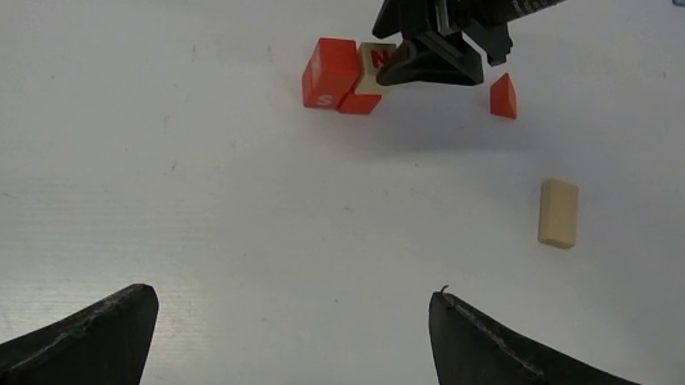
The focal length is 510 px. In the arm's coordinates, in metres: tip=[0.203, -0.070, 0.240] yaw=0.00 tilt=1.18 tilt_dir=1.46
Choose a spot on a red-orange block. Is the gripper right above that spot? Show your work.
Red-orange block: pixel (333, 68)
Spot straight below the gripper: (220, 351)
Gap right in the image ≈ 0.067 m
Gap up in the image ≈ 0.205 m
Image right, in the arm's axes = (cos(yaw), sin(yaw)) = (cos(0.00), sin(0.00)) = (1.000, 0.000)
Image up, in the arm's axes = (-sin(yaw), cos(yaw)) = (0.000, 1.000)
Move = gap right × image right + gap up × image up = 0.067 × (1.000, 0.000) + 0.205 × (0.000, 1.000) = (0.067, 0.205) m
Target = tip + move = (0.203, -0.070) + (0.067, 0.205) = (0.270, 0.135) m
Length of the move = √(0.067² + 0.205²) = 0.216 m
Lined up (within 0.02 m)? 0.216 ≥ 0.02, so no
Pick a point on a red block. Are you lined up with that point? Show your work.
Red block: pixel (354, 104)
Spot straight below the gripper: (220, 351)
Gap right in the image ≈ 0.098 m
Gap up in the image ≈ 0.205 m
Image right, in the arm's axes = (cos(yaw), sin(yaw)) = (cos(0.00), sin(0.00)) = (1.000, 0.000)
Image up, in the arm's axes = (-sin(yaw), cos(yaw)) = (0.000, 1.000)
Move = gap right × image right + gap up × image up = 0.098 × (1.000, 0.000) + 0.205 × (0.000, 1.000) = (0.098, 0.205) m
Target = tip + move = (0.203, -0.070) + (0.098, 0.205) = (0.301, 0.135) m
Length of the move = √(0.098² + 0.205²) = 0.227 m
Lined up (within 0.02 m)? 0.227 ≥ 0.02, so no
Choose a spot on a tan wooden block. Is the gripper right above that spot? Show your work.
Tan wooden block: pixel (559, 194)
Spot straight below the gripper: (220, 351)
Gap right in the image ≈ 0.297 m
Gap up in the image ≈ 0.147 m
Image right, in the arm's axes = (cos(yaw), sin(yaw)) = (cos(0.00), sin(0.00)) = (1.000, 0.000)
Image up, in the arm's axes = (-sin(yaw), cos(yaw)) = (0.000, 1.000)
Move = gap right × image right + gap up × image up = 0.297 × (1.000, 0.000) + 0.147 × (0.000, 1.000) = (0.297, 0.147) m
Target = tip + move = (0.203, -0.070) + (0.297, 0.147) = (0.500, 0.077) m
Length of the move = √(0.297² + 0.147²) = 0.331 m
Lined up (within 0.02 m)? 0.331 ≥ 0.02, so no
